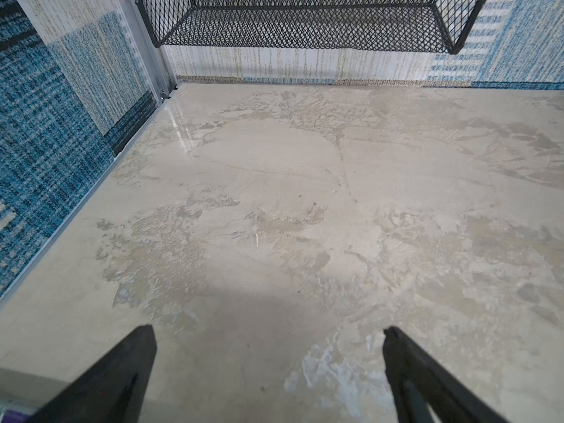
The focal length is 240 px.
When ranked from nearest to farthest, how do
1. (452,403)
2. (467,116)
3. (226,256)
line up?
(452,403) → (226,256) → (467,116)

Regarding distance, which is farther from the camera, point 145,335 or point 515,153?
point 515,153

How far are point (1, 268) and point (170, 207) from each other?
18.3 cm

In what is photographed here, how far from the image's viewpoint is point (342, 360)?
15.3 cm

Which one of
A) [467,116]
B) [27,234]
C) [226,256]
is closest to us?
[226,256]

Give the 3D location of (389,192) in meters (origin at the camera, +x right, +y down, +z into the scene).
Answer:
(0.101, -0.017, 0.232)

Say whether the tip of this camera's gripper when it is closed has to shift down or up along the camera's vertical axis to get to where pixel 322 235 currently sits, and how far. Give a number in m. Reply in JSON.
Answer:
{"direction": "up", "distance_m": 0.029}

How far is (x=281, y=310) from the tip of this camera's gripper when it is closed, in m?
0.076

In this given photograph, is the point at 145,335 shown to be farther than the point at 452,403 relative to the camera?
Yes

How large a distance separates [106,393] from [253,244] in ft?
0.455

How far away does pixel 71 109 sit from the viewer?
0.896 feet

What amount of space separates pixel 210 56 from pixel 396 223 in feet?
1.215

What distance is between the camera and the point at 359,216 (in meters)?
0.216

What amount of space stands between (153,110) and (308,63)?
28.9 centimetres

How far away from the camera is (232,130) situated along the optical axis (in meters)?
0.300

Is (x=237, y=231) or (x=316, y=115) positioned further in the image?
(x=316, y=115)

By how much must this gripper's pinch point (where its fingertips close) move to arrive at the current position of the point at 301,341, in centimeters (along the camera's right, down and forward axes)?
(1.9, 3.1, 6.3)

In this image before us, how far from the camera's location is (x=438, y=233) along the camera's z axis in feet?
0.675

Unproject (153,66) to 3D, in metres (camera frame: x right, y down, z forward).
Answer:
(-0.222, -0.235, 0.388)

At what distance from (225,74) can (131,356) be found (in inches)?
16.30

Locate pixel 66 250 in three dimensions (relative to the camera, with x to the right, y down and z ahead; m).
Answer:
(-0.191, 0.033, 0.199)

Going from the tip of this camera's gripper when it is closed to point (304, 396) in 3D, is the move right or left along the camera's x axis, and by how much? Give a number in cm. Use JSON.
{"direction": "right", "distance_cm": 2.0}

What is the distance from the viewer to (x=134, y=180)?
250 millimetres

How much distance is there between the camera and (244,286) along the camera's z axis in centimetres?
18.0

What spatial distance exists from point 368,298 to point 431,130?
21.8 centimetres

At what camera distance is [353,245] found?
200 millimetres

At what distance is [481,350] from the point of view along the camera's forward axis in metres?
0.156
